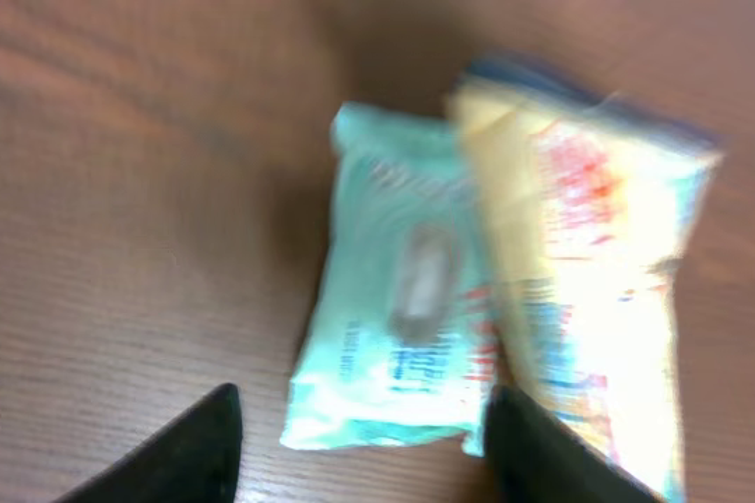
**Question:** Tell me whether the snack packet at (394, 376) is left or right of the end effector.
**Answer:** Right

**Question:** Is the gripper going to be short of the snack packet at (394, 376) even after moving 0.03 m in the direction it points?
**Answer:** Yes

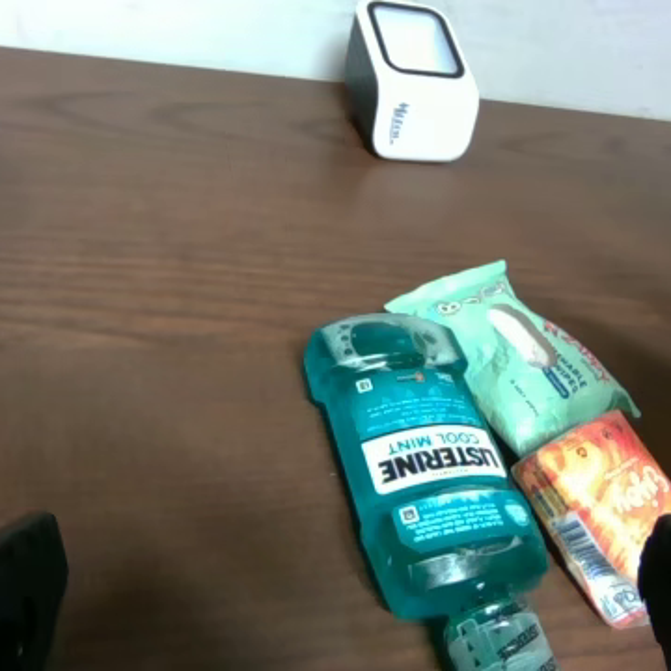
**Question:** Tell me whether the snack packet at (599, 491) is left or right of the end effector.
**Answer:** Right

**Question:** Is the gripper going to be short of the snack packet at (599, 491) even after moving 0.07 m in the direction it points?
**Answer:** Yes

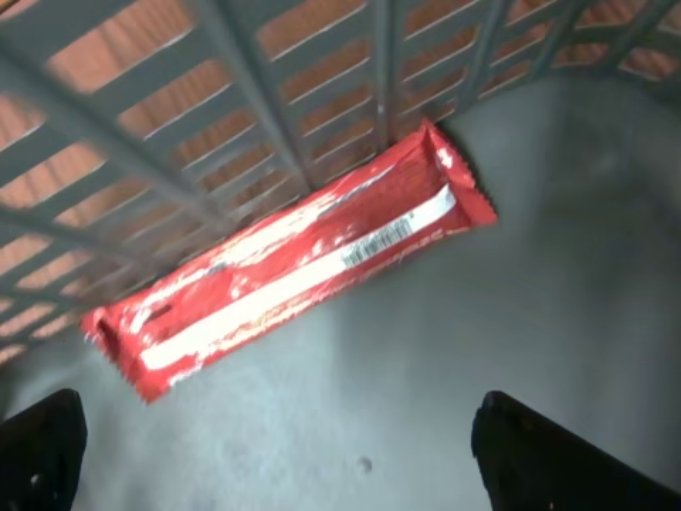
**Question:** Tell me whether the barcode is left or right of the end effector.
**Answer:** Right

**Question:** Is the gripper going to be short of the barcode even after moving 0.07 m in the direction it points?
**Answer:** Yes

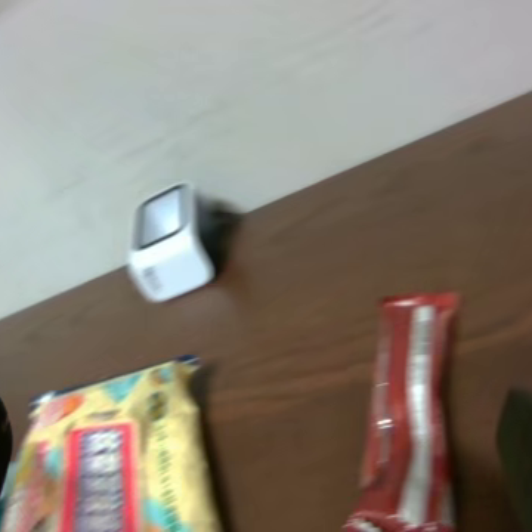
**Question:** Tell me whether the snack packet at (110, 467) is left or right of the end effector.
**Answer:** Left

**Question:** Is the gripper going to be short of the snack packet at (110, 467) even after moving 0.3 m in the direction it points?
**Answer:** No

